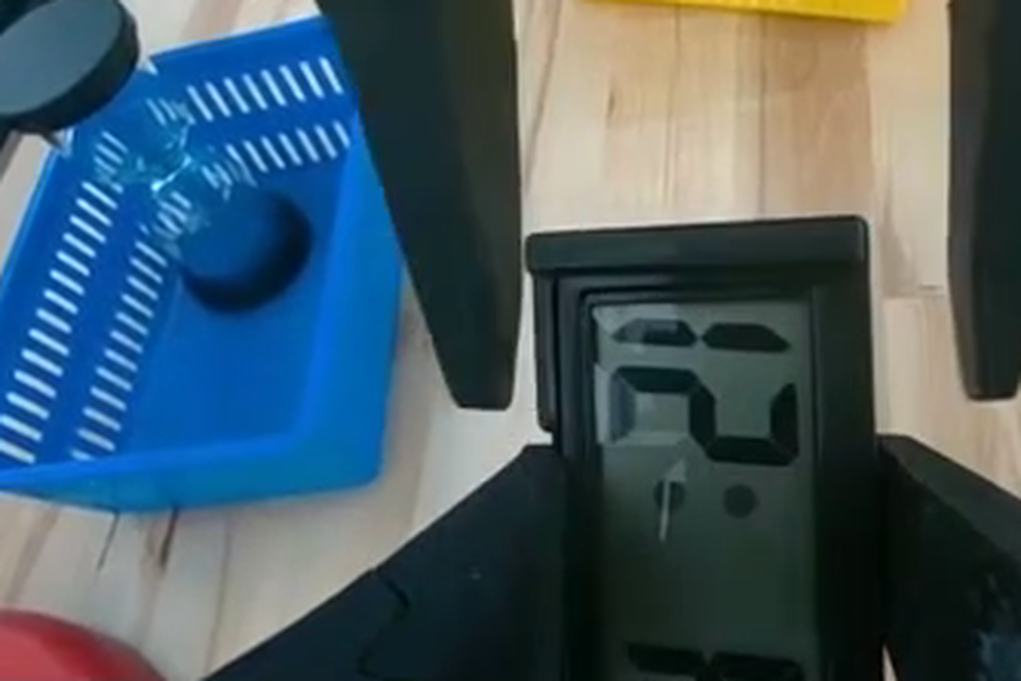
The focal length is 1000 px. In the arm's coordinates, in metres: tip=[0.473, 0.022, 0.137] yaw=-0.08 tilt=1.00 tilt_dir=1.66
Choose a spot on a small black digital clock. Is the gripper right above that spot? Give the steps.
Small black digital clock: at (703, 409)
Going straight down, the gripper lands at: (727, 480)
Error right in the image: about 0.001 m
Error up in the image: about 0.002 m
Image right, in the arm's axes = (cos(yaw), sin(yaw)) = (cos(-0.08), sin(-0.08)) = (0.997, -0.080)
Image up, in the arm's axes = (-sin(yaw), cos(yaw)) = (0.080, 0.997)
Move = error right * image right + error up * image up = 0.001 * (0.997, -0.080) + 0.002 * (0.080, 0.997) = (0.001, 0.002) m
Goal = tip + move = (0.473, 0.022) + (0.001, 0.002) = (0.474, 0.024) m
Length of the move = sqrt(0.001^2 + 0.002^2) = 0.002 m
Lined up (within 0.02 m)? 0.002 < 0.02, so yes
